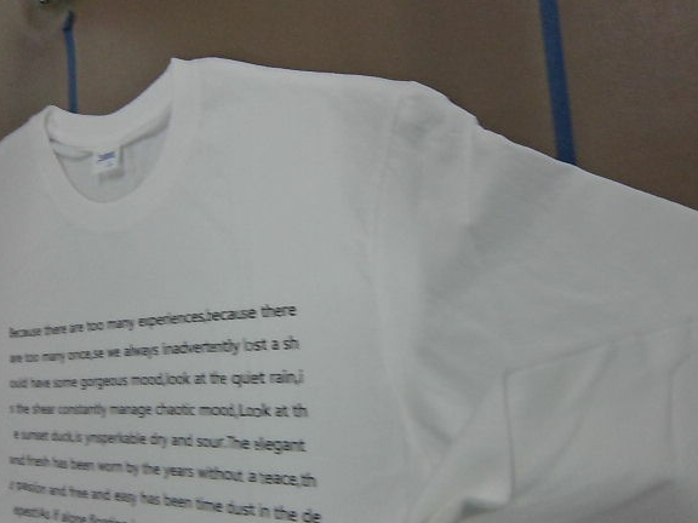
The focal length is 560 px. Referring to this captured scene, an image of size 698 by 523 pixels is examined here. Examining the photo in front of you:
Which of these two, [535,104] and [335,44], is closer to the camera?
[535,104]

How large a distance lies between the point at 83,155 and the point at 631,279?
43.8cm

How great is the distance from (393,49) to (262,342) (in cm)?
21.7

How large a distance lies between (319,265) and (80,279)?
232 mm

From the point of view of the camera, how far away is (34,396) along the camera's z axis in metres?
0.50

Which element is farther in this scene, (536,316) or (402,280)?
(402,280)

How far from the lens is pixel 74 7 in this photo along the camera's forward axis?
50.3cm

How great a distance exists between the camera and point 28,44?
530 millimetres

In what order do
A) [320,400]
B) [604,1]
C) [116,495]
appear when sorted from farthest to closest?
[116,495] > [320,400] > [604,1]

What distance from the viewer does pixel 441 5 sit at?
351mm

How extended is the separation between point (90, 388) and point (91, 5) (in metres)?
0.33

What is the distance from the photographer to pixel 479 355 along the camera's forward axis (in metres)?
0.33

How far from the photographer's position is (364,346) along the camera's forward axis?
0.36 m

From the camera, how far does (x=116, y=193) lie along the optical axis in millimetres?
468

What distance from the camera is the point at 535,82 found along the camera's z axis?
0.32 m

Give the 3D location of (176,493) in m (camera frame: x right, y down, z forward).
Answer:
(-0.128, 0.173, 0.419)

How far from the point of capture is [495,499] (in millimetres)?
279

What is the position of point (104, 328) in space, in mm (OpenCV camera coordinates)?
(-200, 55, 464)

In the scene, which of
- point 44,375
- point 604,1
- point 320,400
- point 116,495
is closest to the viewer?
point 604,1

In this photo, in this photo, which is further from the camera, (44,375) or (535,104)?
(44,375)

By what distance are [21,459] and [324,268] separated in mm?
345

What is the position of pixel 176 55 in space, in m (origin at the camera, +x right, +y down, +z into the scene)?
(-0.137, -0.164, 0.448)

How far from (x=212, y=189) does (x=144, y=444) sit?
204 millimetres
